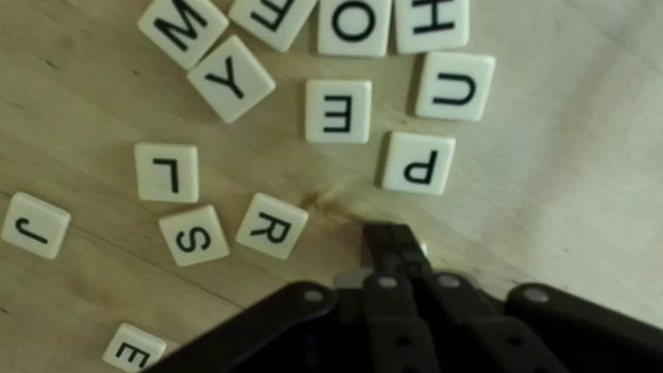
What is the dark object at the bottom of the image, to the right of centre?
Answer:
It is a black mechanical gripper.
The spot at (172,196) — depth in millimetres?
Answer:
163
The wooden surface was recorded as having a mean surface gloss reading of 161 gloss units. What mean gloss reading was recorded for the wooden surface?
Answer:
161 gloss units.
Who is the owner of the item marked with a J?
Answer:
The photo does not show who owns it, so I cannot tell.
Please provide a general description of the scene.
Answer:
Several pale, square letter tiles lie scattered over a light wooden surface, turned at various angles. A black mechanical gripper reaches into view from the bottom of the image.
